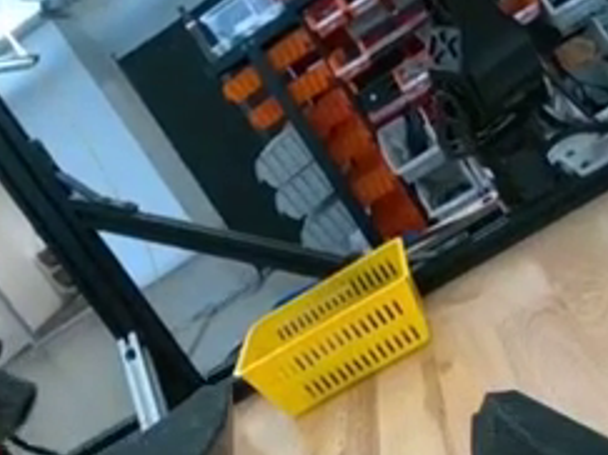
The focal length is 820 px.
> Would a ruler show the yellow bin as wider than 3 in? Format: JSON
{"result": true}
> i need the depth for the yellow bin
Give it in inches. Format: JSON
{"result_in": 23.7}
